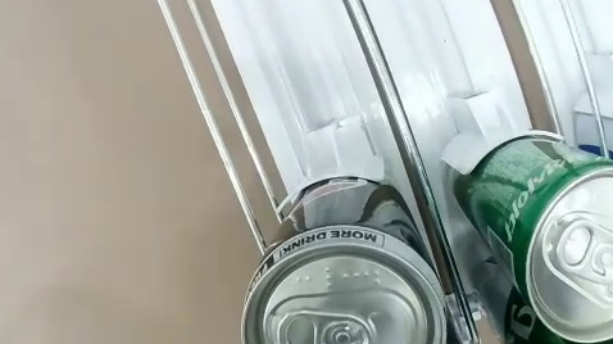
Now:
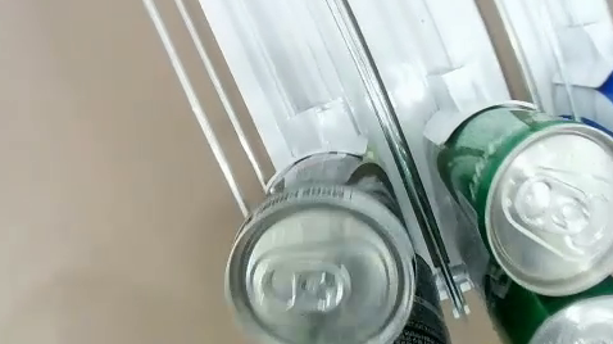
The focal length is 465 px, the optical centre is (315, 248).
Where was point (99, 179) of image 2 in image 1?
[97, 187]
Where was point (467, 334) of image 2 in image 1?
out of view
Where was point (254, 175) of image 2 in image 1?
[264, 194]
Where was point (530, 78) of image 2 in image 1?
[553, 105]
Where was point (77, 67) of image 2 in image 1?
[79, 69]
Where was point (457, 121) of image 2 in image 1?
[484, 150]
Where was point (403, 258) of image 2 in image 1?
[434, 307]
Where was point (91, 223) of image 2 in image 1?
[87, 234]
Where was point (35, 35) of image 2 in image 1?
[36, 33]
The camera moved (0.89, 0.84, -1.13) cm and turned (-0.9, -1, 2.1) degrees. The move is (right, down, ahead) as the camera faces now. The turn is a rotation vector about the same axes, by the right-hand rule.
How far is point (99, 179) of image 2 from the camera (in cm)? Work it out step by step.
In image 1: (97, 187)
Lens distortion: too large to triangulate
Depth ≈ 28.1 cm
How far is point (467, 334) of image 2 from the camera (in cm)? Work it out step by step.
In image 1: out of view, so can't triangulate
Depth ≈ 29.6 cm
